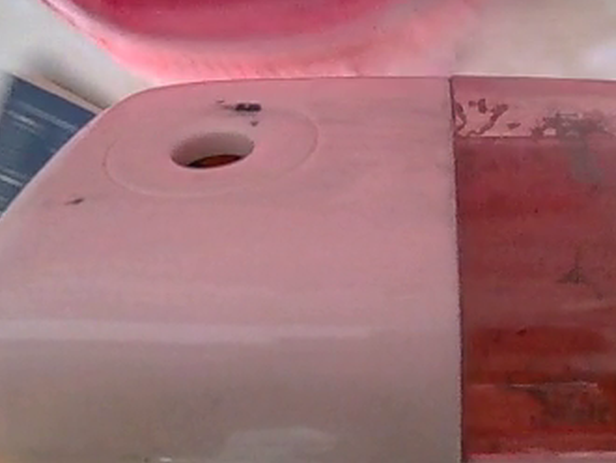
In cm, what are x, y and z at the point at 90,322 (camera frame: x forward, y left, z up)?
(6.4, 1.8, -0.7)

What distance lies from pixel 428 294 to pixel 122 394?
0.03 metres

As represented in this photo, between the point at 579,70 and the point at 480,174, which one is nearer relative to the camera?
the point at 480,174

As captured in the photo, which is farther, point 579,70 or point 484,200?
point 579,70

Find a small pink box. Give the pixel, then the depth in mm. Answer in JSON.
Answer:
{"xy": [359, 295], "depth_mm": 62}

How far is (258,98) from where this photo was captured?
9.3 centimetres

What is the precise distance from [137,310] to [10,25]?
33.6 centimetres

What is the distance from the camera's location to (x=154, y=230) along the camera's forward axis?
7.1 cm

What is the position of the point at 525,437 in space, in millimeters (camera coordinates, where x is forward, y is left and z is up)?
(62, -18, -18)

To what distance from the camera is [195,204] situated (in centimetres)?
7.3

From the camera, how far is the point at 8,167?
0.35 metres

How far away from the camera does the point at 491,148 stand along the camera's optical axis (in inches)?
3.27

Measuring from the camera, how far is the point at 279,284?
2.52 inches

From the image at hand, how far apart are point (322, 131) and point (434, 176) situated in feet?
0.05

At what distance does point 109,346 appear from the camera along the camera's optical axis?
63 mm

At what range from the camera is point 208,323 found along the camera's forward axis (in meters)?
0.06

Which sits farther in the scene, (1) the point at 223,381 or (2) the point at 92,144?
(2) the point at 92,144
